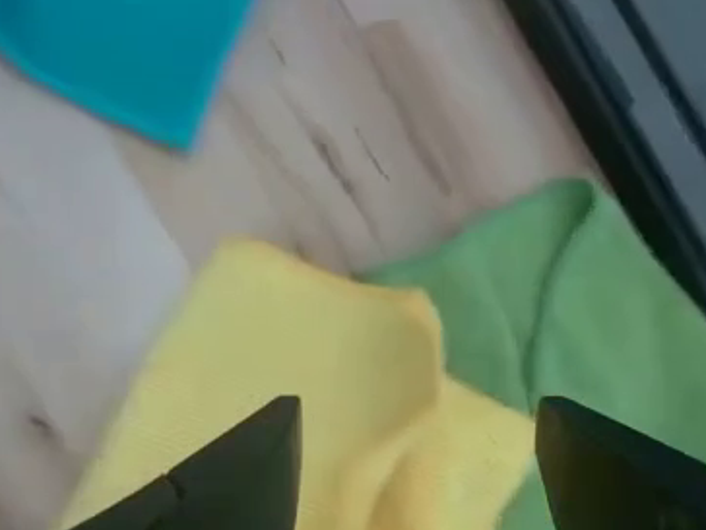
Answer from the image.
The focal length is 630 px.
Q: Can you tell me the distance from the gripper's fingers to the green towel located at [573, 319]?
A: ~218 millimeters
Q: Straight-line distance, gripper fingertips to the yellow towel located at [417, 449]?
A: ~121 millimeters
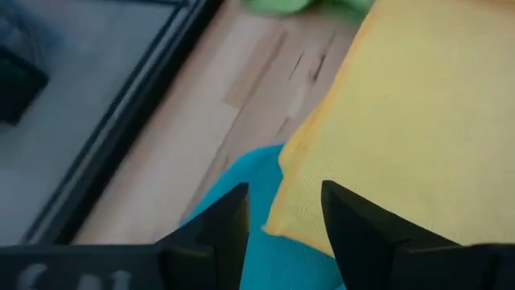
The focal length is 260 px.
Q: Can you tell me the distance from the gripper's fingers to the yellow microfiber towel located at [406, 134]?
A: ~116 millimeters
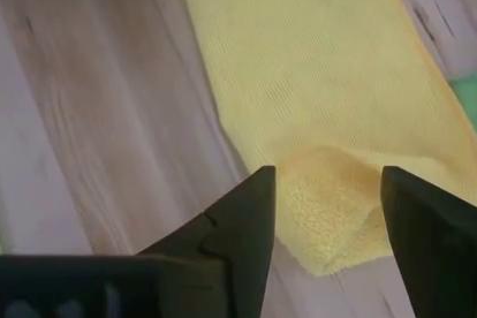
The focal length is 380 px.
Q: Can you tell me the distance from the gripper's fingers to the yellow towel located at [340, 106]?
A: ~127 millimeters
